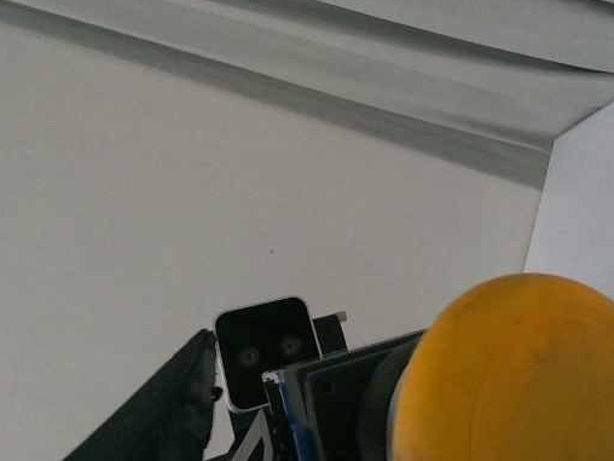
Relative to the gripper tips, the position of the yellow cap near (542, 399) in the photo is lower.
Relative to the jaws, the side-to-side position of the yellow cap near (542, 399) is 0.018 metres right.
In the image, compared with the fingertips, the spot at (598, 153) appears higher.
